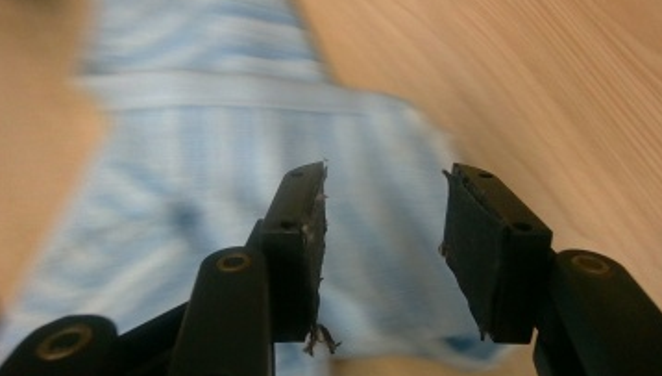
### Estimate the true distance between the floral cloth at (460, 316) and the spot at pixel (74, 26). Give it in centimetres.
No floral cloth in this image

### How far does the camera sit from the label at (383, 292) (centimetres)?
Label not visible

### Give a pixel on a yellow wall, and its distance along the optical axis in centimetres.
Can't see any yellow wall

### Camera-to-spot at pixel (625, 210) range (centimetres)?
18.4cm

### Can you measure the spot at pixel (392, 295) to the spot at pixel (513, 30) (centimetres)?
14.4cm

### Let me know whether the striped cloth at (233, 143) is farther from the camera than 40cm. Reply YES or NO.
NO

